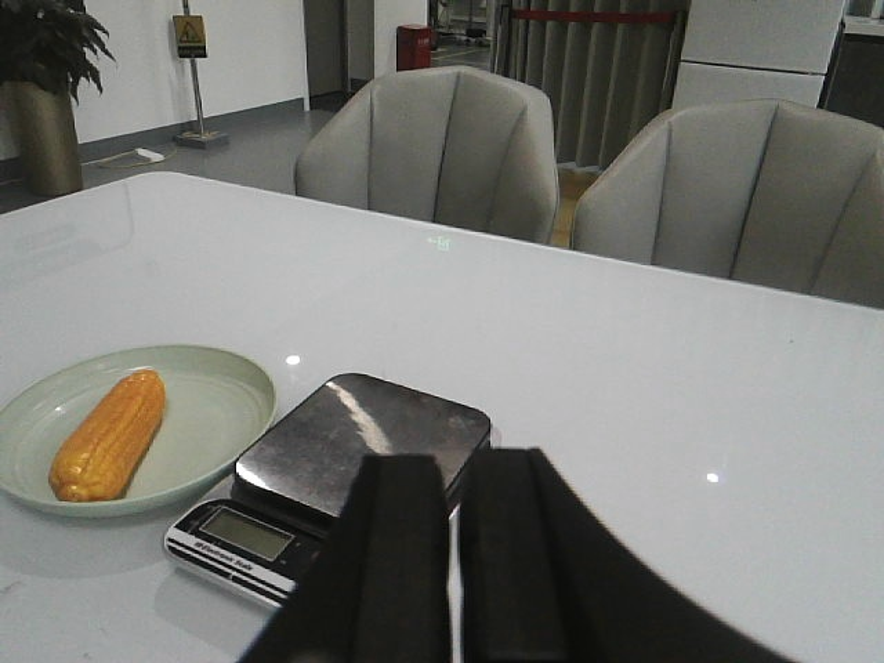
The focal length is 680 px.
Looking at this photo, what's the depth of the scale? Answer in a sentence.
The depth at the scale is 0.403 m.

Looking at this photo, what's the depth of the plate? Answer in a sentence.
The depth at the plate is 0.563 m.

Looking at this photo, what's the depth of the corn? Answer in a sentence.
The depth at the corn is 0.428 m.

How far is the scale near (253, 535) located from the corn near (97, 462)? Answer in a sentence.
Taking depth into account, the scale near (253, 535) and the corn near (97, 462) are 0.113 m apart.

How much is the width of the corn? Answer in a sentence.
For the corn, the width is 0.043 m.

